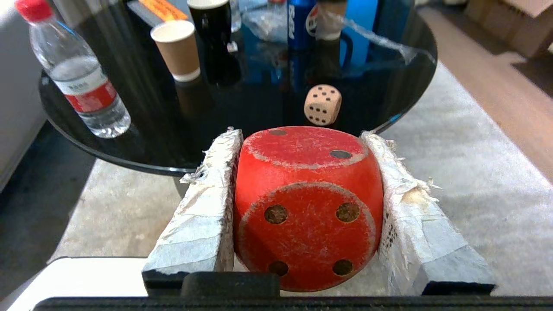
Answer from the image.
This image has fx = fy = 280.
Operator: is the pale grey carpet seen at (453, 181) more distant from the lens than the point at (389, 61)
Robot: Yep
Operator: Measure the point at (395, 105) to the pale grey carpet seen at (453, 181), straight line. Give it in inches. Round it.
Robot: 22 in
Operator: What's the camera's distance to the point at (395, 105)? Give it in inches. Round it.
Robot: 20 in
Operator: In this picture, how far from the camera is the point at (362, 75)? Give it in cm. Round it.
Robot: 57 cm
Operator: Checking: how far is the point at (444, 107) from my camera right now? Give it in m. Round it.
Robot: 1.12 m
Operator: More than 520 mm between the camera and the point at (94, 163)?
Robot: Yep
